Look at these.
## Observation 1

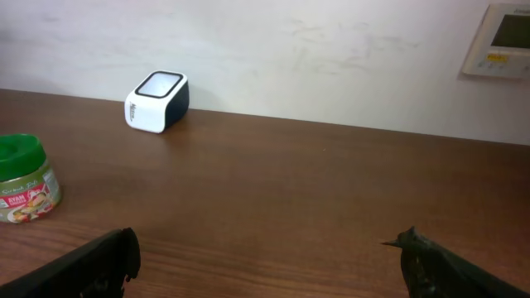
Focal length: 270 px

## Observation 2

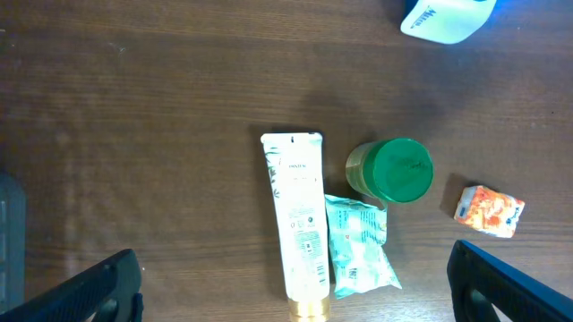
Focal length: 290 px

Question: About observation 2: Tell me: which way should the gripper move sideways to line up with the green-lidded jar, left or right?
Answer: Right

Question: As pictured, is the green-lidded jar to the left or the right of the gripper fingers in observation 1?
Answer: Left

